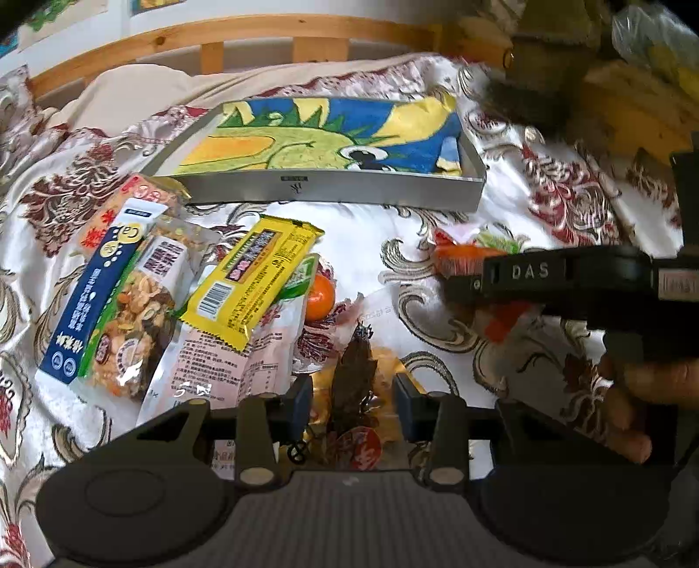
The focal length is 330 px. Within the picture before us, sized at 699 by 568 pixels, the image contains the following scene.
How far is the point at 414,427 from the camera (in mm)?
98

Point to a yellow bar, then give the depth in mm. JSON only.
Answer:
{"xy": [253, 279], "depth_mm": 201}

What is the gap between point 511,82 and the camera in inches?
12.58

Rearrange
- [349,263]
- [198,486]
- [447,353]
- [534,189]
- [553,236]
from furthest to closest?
[534,189] > [553,236] > [349,263] > [447,353] > [198,486]

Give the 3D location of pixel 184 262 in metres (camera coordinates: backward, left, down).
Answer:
(-0.193, 0.111, -0.027)

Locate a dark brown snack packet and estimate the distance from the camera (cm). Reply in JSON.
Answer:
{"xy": [354, 375], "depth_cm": 15.2}

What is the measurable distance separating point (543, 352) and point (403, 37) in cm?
71.5

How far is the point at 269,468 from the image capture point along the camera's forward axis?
0.202 feet

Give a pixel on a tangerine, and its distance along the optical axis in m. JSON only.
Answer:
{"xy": [318, 297], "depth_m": 0.212}

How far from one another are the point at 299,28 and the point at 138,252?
58.1 centimetres

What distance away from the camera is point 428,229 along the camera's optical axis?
26.7 centimetres

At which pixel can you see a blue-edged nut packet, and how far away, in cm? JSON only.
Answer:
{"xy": [117, 306], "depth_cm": 16.4}

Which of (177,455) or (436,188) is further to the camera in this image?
(436,188)

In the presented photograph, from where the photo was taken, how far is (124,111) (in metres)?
0.368

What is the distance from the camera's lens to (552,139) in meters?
0.371

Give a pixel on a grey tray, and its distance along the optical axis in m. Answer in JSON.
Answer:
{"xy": [331, 188], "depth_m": 0.265}

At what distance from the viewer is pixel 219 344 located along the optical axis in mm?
181

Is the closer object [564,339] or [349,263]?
[564,339]

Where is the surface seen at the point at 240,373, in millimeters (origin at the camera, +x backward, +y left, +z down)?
(-176, 65, 40)

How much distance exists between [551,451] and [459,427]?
0.026 metres

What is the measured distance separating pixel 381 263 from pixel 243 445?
198 mm

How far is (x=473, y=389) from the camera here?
0.173m

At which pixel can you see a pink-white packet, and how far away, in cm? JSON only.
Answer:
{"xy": [227, 362], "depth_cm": 17.7}
